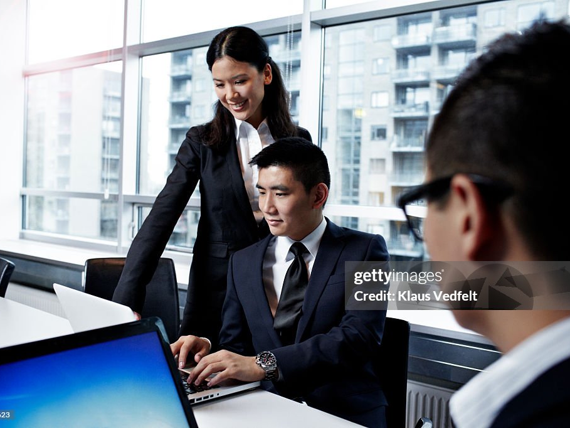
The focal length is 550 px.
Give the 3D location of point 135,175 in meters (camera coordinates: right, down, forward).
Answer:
(-1.09, -0.28, 4.04)

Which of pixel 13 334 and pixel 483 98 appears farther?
pixel 13 334

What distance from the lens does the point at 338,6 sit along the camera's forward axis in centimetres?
302

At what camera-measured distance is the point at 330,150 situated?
120 inches

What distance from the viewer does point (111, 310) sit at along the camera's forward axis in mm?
1258

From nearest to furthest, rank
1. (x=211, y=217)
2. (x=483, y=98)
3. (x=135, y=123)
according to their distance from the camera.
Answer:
(x=483, y=98) → (x=211, y=217) → (x=135, y=123)

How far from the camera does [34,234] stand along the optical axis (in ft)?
15.6

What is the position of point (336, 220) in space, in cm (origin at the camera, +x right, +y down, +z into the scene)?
(28, 4, 304)

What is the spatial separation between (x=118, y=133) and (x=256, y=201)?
2430 mm

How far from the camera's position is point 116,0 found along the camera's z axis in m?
4.08

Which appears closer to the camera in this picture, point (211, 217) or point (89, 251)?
point (211, 217)

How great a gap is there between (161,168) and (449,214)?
354cm

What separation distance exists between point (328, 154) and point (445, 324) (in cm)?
114

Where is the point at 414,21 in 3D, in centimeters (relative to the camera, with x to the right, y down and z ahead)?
(65, -96, 277)

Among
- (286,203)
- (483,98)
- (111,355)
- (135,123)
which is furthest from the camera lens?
(135,123)

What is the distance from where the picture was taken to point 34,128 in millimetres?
4829

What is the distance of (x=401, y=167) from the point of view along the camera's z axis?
2780 mm

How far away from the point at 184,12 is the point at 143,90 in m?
0.64

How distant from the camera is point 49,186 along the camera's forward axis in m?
4.69

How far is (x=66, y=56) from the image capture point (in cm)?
453

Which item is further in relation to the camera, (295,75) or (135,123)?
(135,123)

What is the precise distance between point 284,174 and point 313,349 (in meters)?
0.57

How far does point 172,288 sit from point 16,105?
121 inches
